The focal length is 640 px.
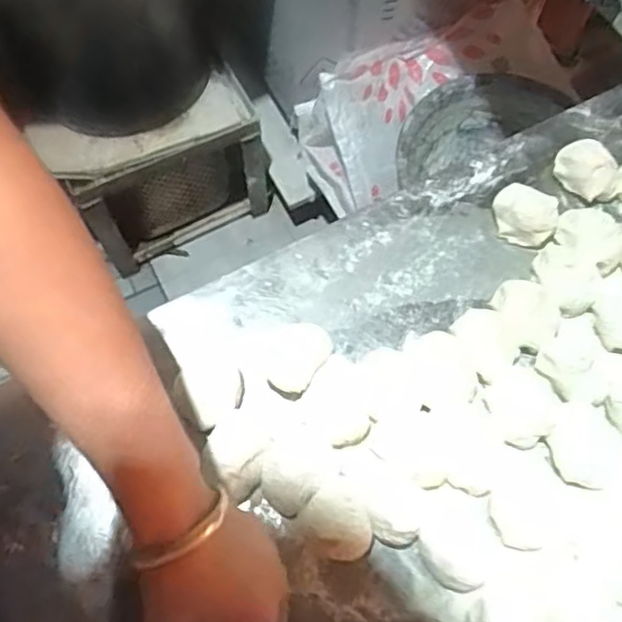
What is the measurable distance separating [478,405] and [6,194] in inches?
13.31

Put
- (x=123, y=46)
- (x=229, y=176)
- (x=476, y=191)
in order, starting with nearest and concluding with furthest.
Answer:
(x=476, y=191) < (x=123, y=46) < (x=229, y=176)

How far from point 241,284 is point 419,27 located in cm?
83.1

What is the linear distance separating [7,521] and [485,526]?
32.6 cm

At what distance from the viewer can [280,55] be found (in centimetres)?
113.0

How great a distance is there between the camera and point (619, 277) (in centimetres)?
52.0

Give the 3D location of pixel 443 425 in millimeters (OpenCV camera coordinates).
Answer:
(96, 82, 461)

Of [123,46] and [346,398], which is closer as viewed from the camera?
[346,398]

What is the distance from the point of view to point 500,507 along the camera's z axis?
1.463ft

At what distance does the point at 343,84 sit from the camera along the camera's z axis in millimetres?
1049

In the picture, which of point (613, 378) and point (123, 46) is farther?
point (123, 46)

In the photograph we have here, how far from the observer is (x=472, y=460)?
455 millimetres

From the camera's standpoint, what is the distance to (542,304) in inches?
18.94

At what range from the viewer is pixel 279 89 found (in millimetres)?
1254

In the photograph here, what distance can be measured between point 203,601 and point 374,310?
0.248 meters

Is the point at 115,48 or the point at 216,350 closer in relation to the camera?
the point at 216,350

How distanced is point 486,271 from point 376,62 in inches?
27.69

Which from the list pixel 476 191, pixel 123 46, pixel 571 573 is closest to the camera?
pixel 571 573

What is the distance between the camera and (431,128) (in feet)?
3.639

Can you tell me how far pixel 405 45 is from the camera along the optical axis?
3.778 feet

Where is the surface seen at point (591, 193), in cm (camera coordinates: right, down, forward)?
(24.0, -10.1, 53.4)

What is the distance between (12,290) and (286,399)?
219 mm

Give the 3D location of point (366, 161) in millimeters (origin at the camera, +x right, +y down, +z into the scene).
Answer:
(94, -254, 1067)
